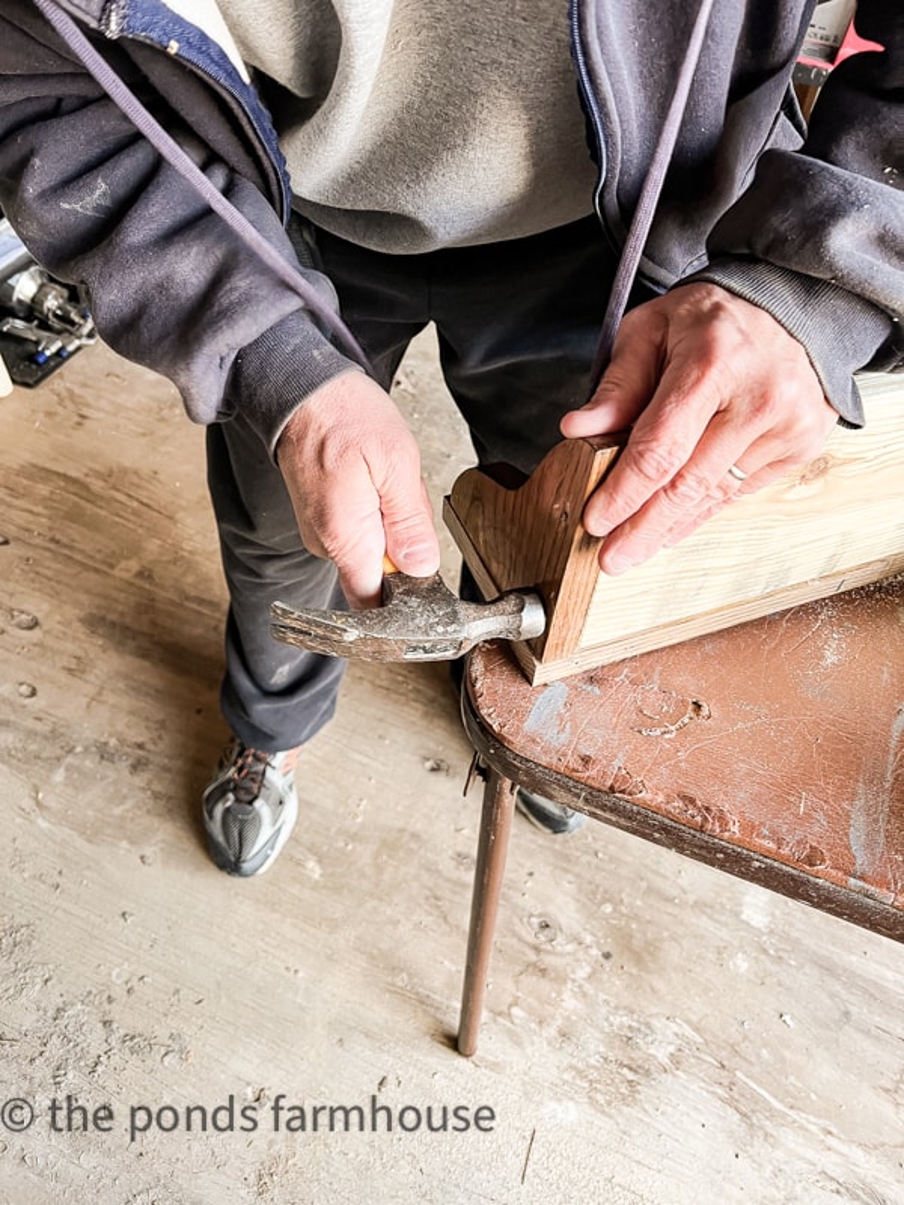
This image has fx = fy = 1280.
Question: I'd like to know the width of the gray sneaker at 250,808.
A: 0.2ft B: 0.3ft
Answer: B

Question: Of the gray sneaker at 250,808 and the metal stool leg, which has the smaller depth?
A: the gray sneaker B: the metal stool leg
Answer: B

